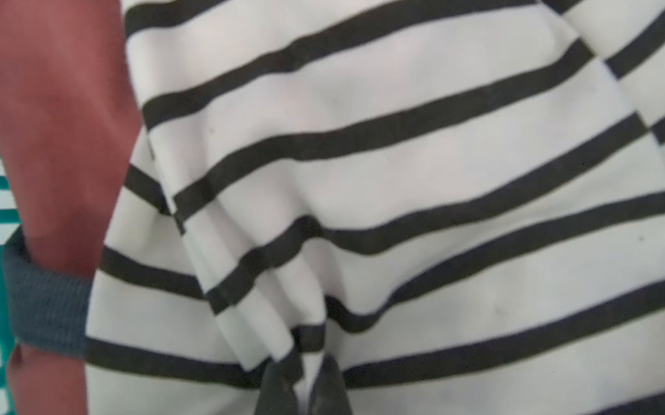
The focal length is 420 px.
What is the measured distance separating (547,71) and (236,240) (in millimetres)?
78

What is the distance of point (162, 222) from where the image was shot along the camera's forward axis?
0.098 metres

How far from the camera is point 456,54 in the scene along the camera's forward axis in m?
0.093

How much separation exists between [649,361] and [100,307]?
11.9 centimetres

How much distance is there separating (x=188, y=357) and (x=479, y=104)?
8.1 cm

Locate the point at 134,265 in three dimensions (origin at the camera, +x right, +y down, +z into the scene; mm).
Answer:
(-44, 12, 94)

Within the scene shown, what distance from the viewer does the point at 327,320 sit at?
10.3cm

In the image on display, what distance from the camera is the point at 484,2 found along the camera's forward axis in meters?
0.092

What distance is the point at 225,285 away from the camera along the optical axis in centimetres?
9.0

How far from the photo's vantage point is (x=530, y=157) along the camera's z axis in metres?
0.100

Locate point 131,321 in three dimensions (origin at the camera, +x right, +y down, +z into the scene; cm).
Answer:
(-4.4, 2.3, 9.2)

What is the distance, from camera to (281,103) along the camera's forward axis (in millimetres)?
93

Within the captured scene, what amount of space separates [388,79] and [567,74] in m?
0.041

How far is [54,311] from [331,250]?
6.9 cm

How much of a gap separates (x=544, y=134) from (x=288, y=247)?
2.46 inches

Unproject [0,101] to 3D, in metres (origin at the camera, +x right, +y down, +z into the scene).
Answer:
(-0.094, -0.028, 0.109)

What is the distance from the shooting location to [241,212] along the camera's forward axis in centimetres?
9.4

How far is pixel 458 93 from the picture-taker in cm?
9.5
